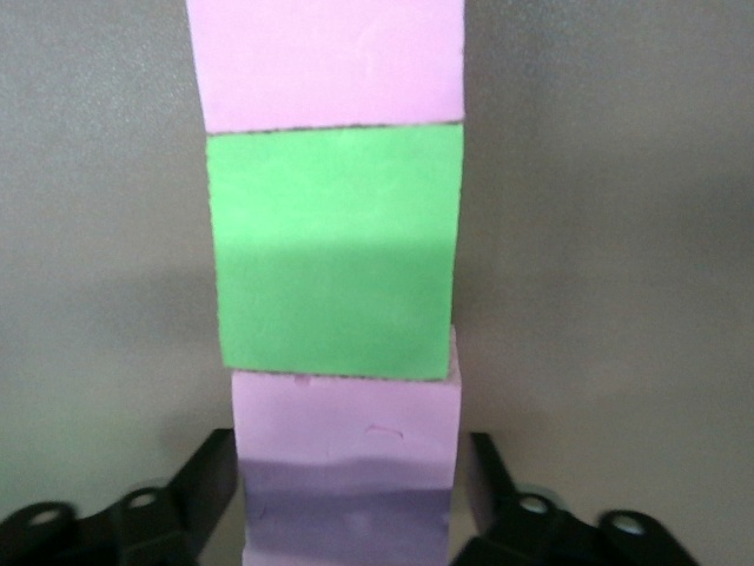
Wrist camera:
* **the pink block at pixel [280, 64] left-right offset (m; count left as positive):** +0.01
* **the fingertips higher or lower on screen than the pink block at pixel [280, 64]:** lower
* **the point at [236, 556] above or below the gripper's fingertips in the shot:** below
